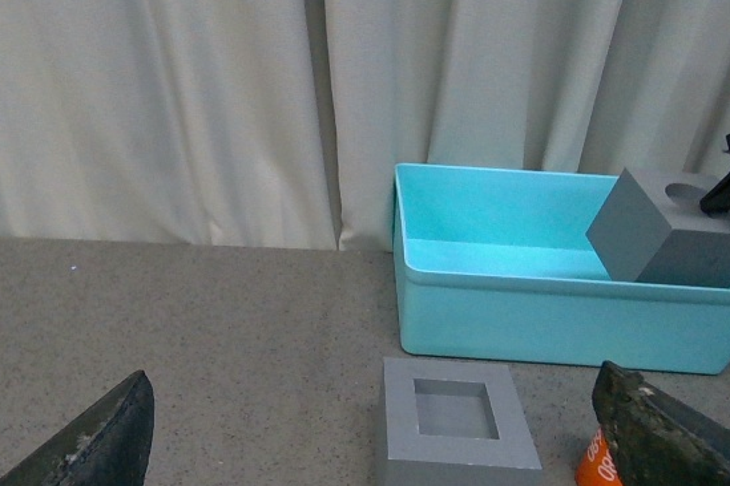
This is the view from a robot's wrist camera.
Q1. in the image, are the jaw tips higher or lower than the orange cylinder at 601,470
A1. higher

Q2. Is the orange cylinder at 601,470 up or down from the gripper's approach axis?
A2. down

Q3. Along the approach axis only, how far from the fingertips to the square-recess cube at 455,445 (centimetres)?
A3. 15.2cm

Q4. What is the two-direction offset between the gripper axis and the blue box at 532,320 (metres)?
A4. 0.179m to the right and 0.191m down

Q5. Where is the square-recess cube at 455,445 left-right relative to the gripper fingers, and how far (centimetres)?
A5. 7.4cm to the right

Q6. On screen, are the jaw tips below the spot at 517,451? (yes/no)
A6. no

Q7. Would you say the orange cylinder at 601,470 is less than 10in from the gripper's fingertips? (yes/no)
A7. no

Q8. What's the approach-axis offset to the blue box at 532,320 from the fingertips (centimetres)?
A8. 30.8cm

